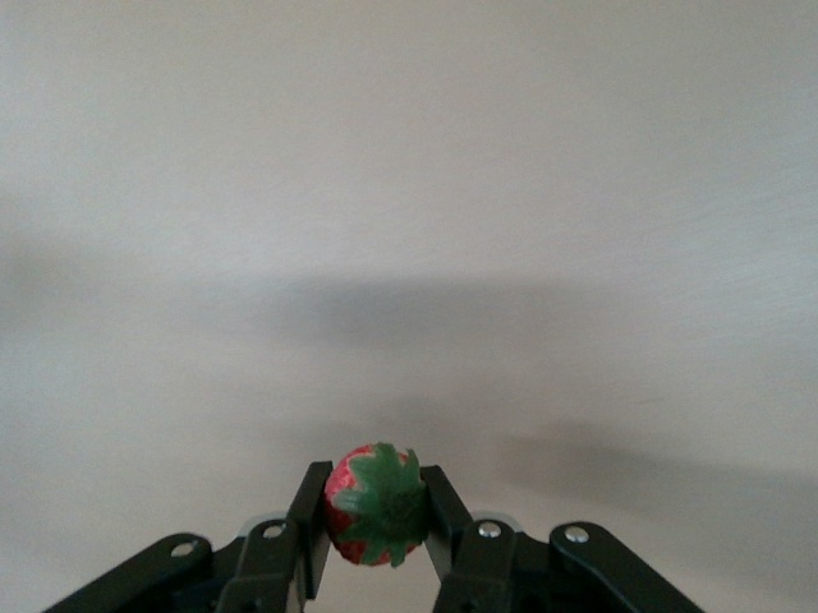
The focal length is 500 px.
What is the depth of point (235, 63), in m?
0.267
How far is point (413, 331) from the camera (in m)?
0.236
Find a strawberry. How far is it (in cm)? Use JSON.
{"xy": [375, 502], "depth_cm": 13.3}
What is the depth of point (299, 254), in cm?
25.6
